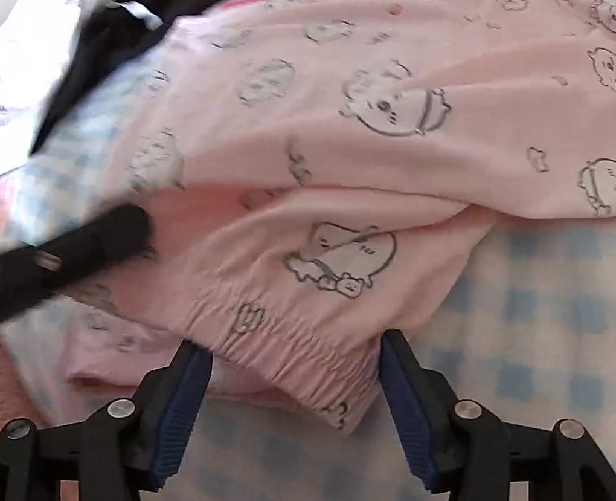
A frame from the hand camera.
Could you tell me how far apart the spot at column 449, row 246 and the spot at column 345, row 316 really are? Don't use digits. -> Five centimetres
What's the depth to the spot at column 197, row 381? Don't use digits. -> Ten centimetres
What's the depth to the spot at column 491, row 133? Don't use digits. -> Fourteen centimetres
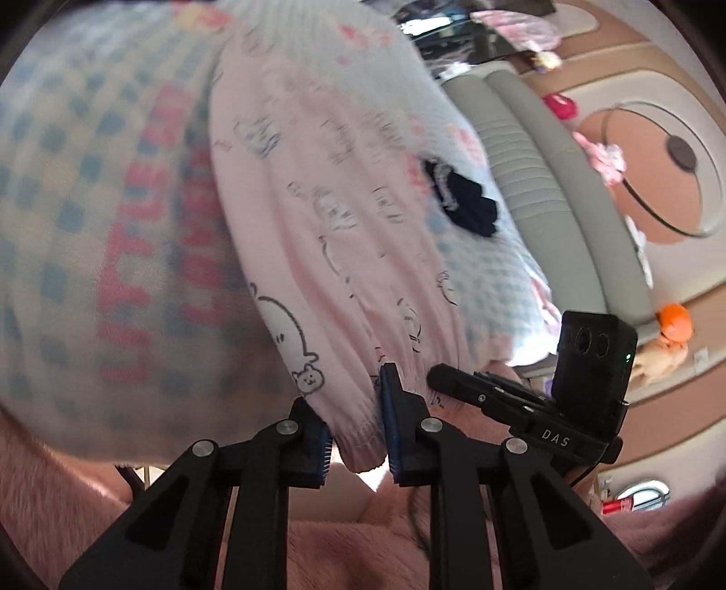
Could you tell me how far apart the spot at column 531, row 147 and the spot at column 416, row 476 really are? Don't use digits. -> One hundred twenty-eight centimetres
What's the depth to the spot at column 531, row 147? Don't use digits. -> Eighty-eight centimetres
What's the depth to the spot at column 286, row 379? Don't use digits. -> Fifteen centimetres
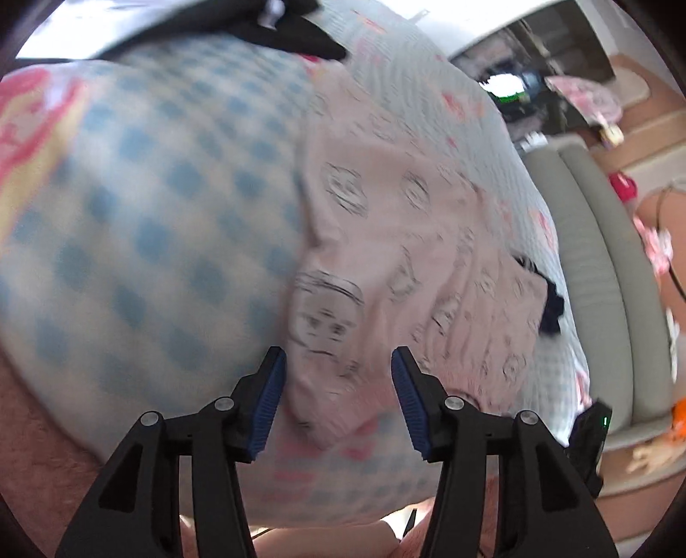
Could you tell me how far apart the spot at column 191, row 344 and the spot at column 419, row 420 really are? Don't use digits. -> Nine centimetres
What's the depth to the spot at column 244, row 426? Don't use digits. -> Seven centimetres
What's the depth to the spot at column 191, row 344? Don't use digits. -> Ten centimetres
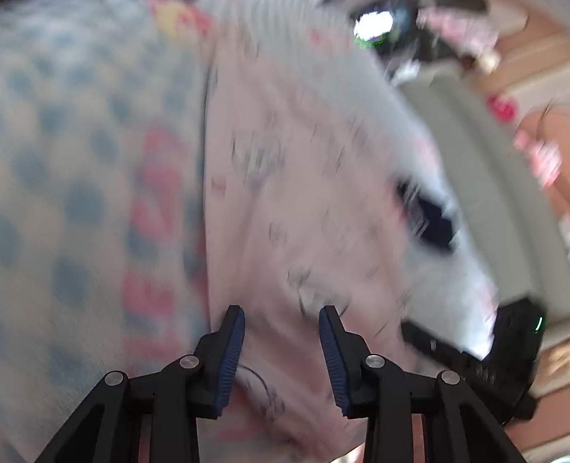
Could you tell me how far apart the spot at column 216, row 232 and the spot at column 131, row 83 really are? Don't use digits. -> Eleven centimetres
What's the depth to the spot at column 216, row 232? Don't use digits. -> Thirteen centimetres
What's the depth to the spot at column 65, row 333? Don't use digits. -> Six centimetres
